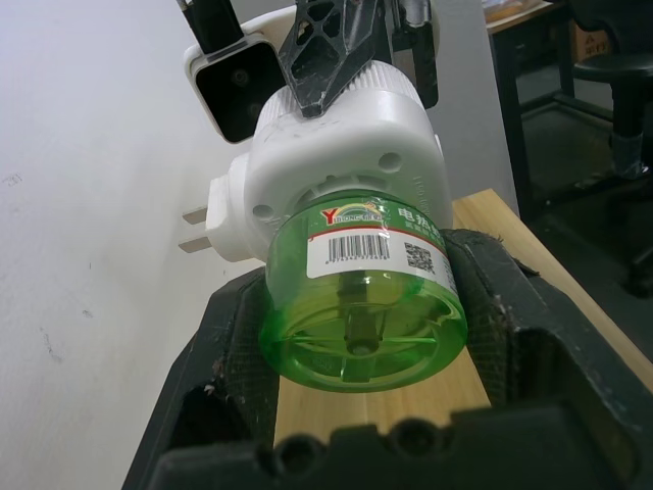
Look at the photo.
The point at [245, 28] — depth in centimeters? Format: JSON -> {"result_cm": 17.7}
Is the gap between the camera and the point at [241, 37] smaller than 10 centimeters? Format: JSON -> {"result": false}
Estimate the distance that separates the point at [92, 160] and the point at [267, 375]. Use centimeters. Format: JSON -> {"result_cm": 24.4}
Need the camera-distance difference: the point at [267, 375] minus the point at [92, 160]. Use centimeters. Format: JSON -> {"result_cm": -17.9}
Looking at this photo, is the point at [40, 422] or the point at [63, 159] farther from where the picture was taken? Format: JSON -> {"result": "point at [63, 159]"}
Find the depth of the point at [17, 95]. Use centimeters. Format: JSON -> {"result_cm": 21.9}
